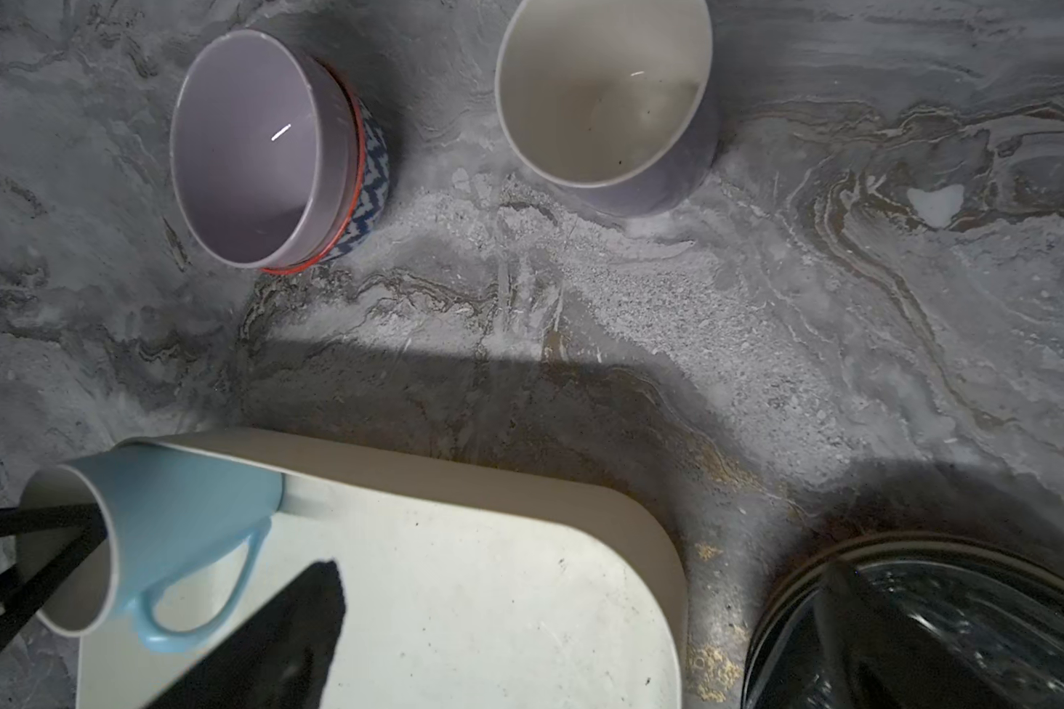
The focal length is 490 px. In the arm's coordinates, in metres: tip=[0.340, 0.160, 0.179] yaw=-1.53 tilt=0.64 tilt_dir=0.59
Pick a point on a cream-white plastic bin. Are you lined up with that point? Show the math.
Cream-white plastic bin: pixel (513, 582)
Spot straight below the gripper: (692, 437)
Error right in the picture ~ -0.102 m
Error up in the picture ~ -0.083 m
Picture right, in the arm's axes = (cos(yaw), sin(yaw)) = (cos(-1.53), sin(-1.53)) = (0.041, -0.999)
Picture up, in the arm's axes = (-sin(yaw), cos(yaw)) = (0.999, 0.041)
Move = error right * picture right + error up * picture up = -0.102 * (0.041, -0.999) + (-0.083) * (0.999, 0.041) = (-0.087, 0.098) m
Target = tip + move = (0.340, 0.160) + (-0.087, 0.098) = (0.253, 0.258) m
Length of the move = sqrt((-0.087)**2 + 0.098**2) = 0.131 m
Lined up (within 0.02 m)? 0.131 >= 0.02, so no
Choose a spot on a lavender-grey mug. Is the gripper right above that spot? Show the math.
Lavender-grey mug: pixel (605, 101)
Spot straight below the gripper: (692, 437)
Error right in the picture ~ -0.042 m
Error up in the picture ~ 0.170 m
Picture right, in the arm's axes = (cos(yaw), sin(yaw)) = (cos(-1.53), sin(-1.53)) = (0.041, -0.999)
Picture up, in the arm's axes = (-sin(yaw), cos(yaw)) = (0.999, 0.041)
Move = error right * picture right + error up * picture up = -0.042 * (0.041, -0.999) + 0.170 * (0.999, 0.041) = (0.168, 0.049) m
Target = tip + move = (0.340, 0.160) + (0.168, 0.049) = (0.508, 0.209) m
Length of the move = sqrt(0.168**2 + 0.049**2) = 0.175 m
Lined up (within 0.02 m)? 0.175 >= 0.02, so no
